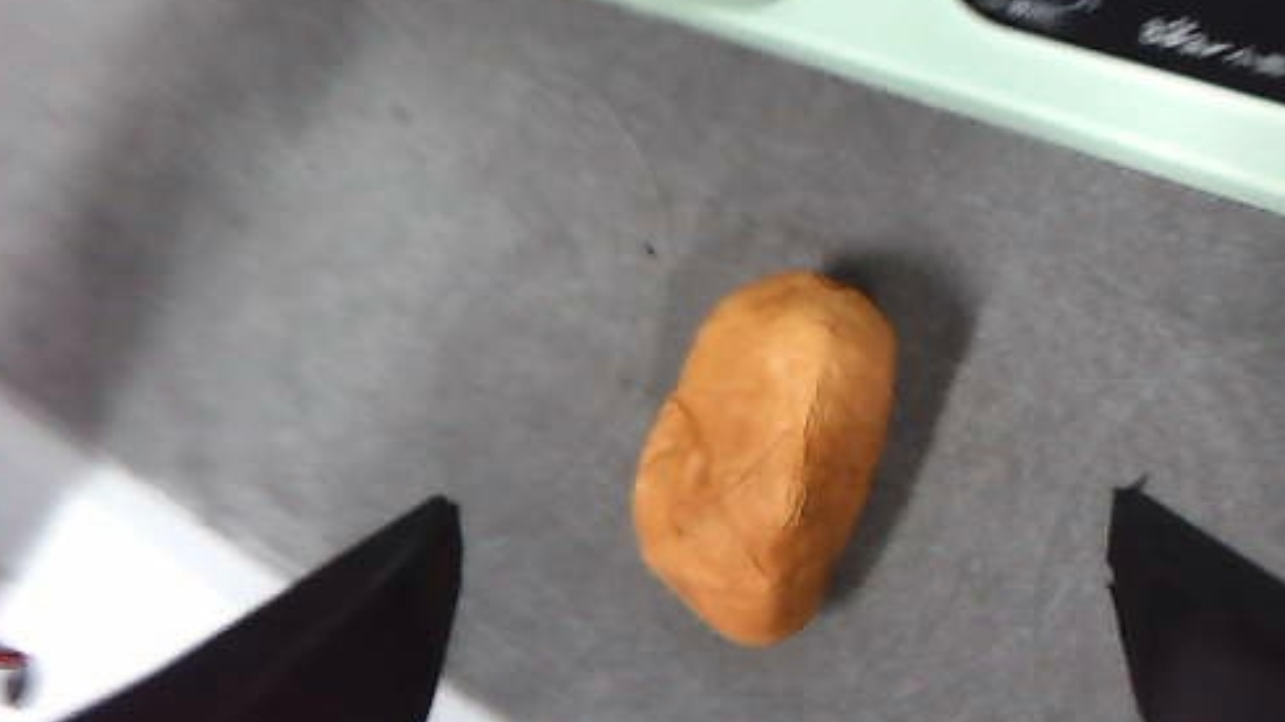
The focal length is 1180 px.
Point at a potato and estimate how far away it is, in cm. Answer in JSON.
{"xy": [757, 461], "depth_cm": 27.5}
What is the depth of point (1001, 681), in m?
0.292
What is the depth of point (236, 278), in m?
0.414
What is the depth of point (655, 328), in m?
0.347
